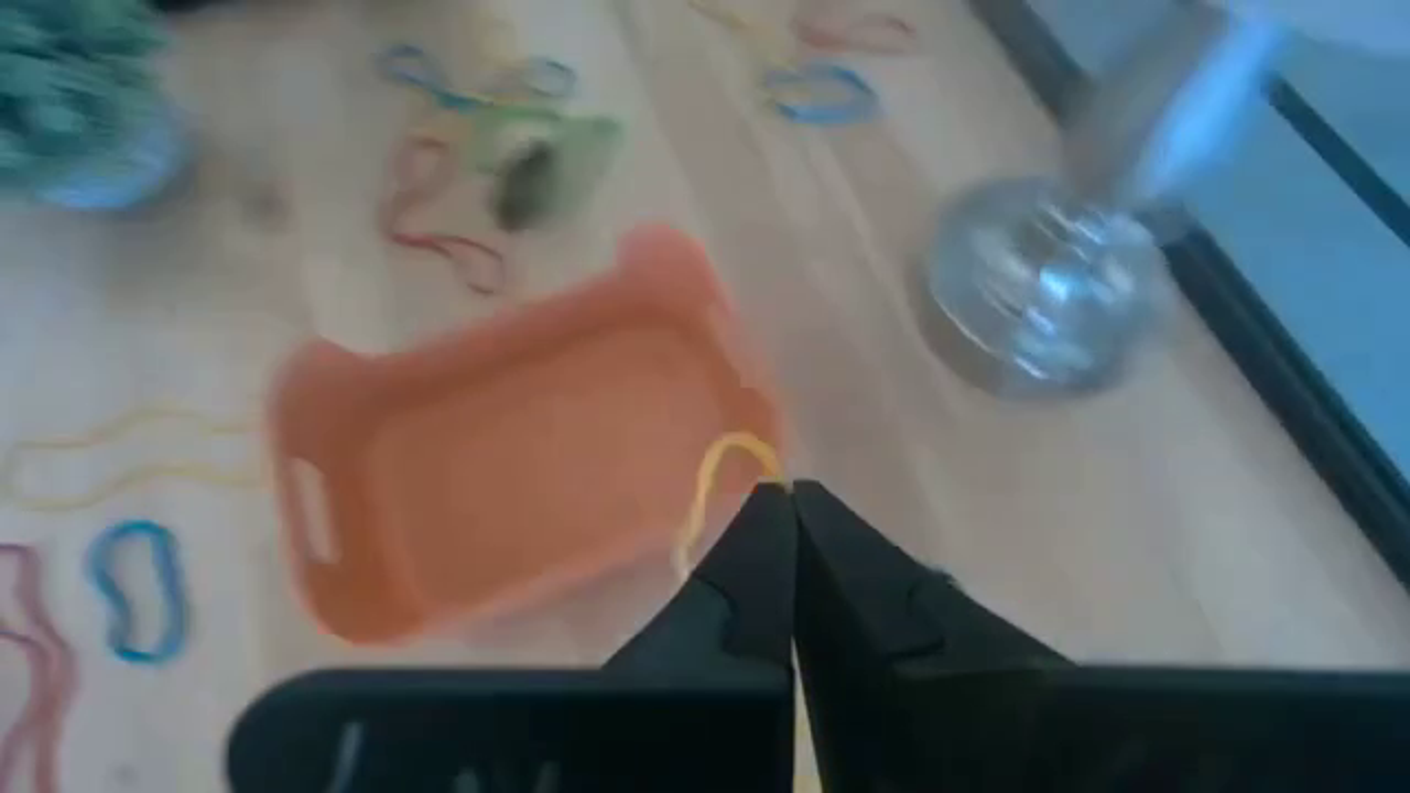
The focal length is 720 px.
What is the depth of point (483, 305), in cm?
41.9
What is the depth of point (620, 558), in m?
0.35
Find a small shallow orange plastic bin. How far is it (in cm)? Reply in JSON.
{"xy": [487, 452], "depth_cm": 37.7}
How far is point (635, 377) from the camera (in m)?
0.40
